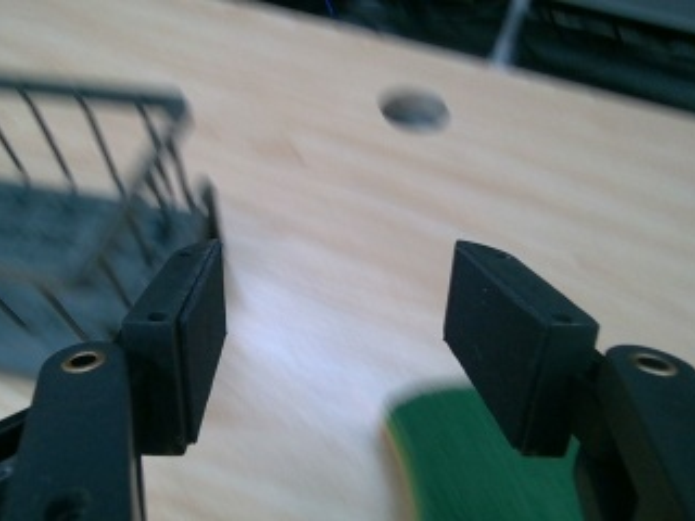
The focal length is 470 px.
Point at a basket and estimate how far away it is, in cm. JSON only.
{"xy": [22, 207], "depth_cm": 23.9}
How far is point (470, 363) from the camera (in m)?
0.10
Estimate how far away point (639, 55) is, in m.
1.40
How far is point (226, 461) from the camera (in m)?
0.20
